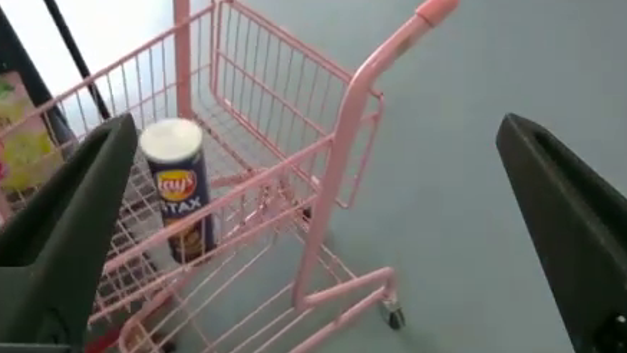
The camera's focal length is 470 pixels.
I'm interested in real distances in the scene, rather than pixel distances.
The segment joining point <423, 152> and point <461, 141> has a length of 14cm.
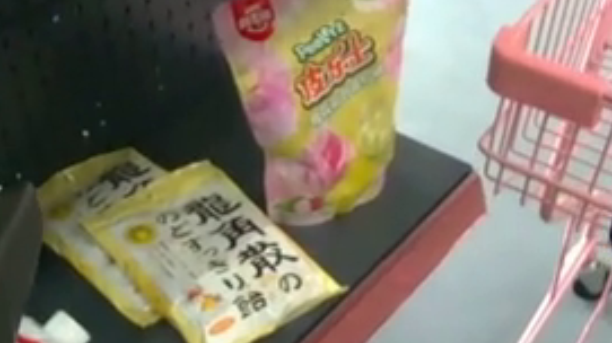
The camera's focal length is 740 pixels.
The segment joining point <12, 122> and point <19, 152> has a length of 3cm.
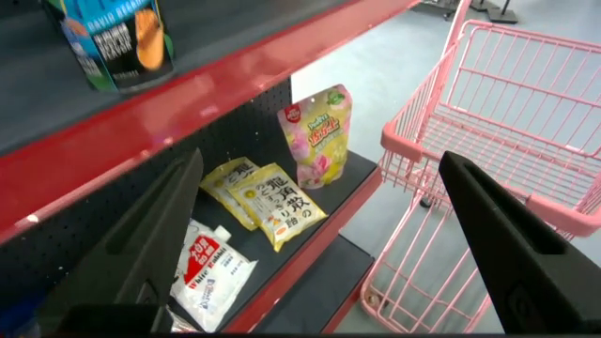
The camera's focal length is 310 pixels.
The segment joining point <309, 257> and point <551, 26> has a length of 325cm.
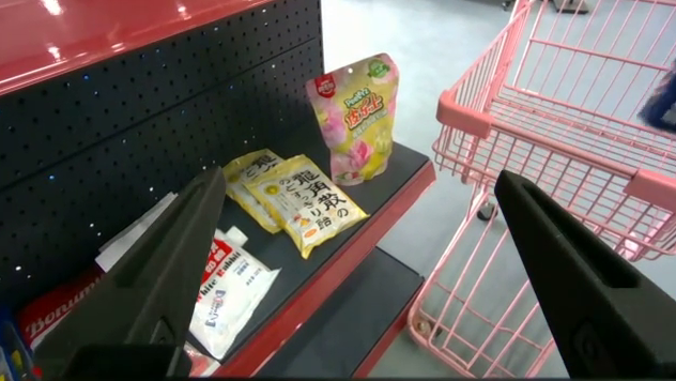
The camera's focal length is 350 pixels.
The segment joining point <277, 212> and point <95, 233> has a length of 28cm.
